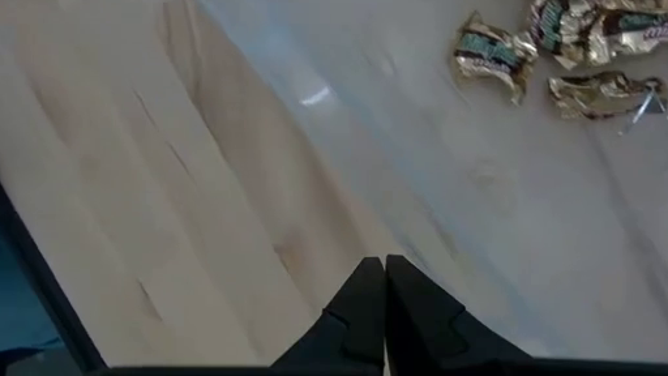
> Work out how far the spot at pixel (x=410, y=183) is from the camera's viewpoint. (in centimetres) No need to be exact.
I'd estimate 24cm.
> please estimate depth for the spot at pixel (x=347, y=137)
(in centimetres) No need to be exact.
I'd estimate 24cm.
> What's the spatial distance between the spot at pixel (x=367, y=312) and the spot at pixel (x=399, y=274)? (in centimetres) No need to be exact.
Approximately 2cm.
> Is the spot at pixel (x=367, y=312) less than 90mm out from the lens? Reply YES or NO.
YES.
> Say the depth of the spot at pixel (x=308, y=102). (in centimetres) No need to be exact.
About 24cm from the camera.
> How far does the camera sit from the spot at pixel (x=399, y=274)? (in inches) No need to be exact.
4in from the camera.
